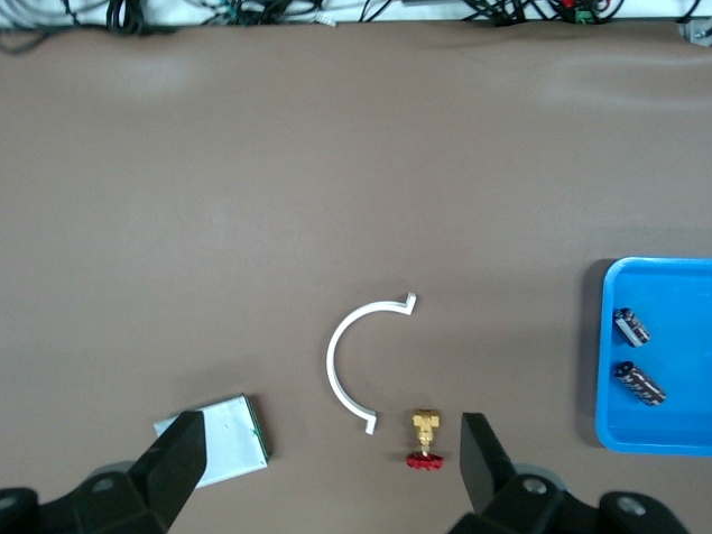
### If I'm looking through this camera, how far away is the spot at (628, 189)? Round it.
59cm.

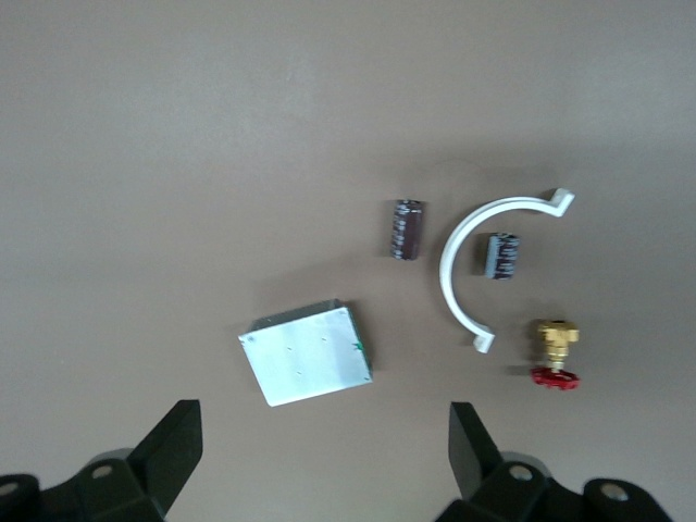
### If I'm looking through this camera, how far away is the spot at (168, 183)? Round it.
47cm.

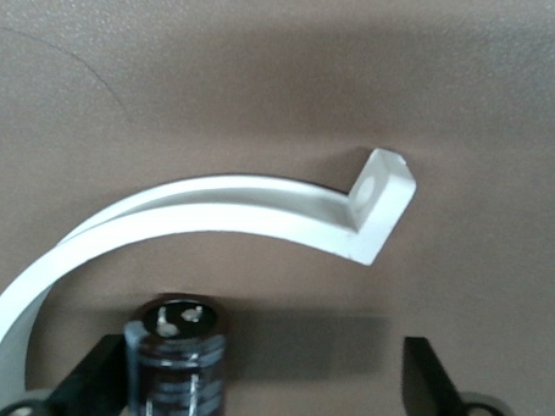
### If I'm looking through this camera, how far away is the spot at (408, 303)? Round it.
15cm.

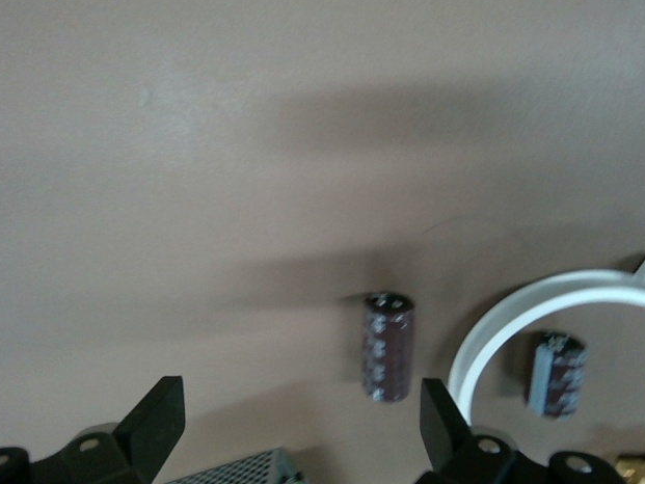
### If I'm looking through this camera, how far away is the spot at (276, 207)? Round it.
24cm.

